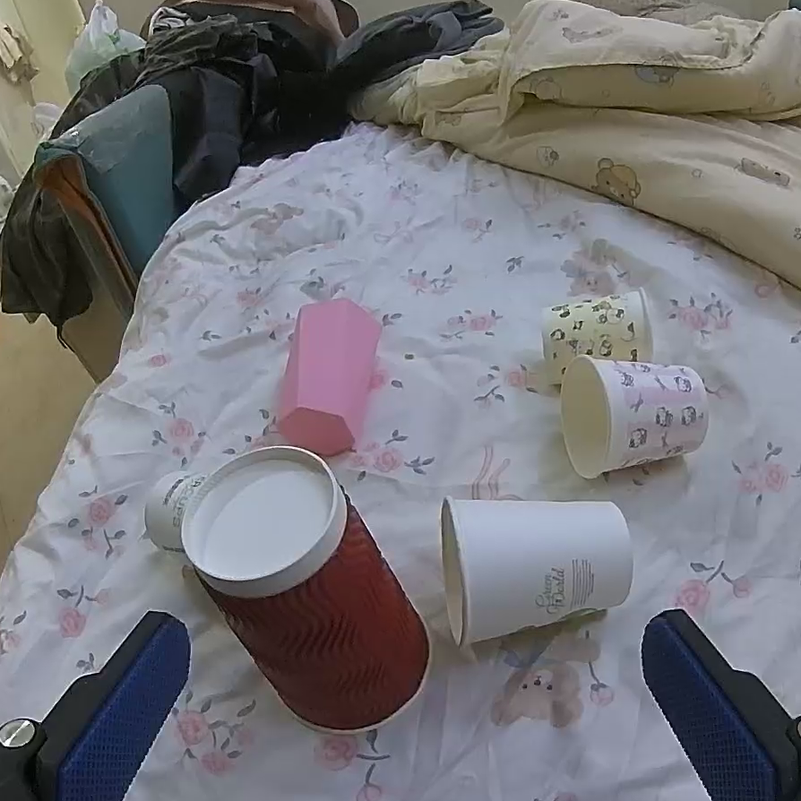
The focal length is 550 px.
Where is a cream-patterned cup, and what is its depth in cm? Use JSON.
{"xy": [599, 330], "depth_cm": 32.4}
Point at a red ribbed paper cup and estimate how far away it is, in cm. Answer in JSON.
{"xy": [331, 616], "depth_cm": 18.6}
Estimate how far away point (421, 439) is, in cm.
35.8
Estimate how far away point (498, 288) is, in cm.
45.5
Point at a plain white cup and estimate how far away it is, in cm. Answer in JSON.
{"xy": [537, 572], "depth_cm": 22.4}
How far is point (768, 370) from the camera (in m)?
0.324
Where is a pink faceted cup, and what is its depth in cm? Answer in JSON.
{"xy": [331, 379], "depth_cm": 34.5}
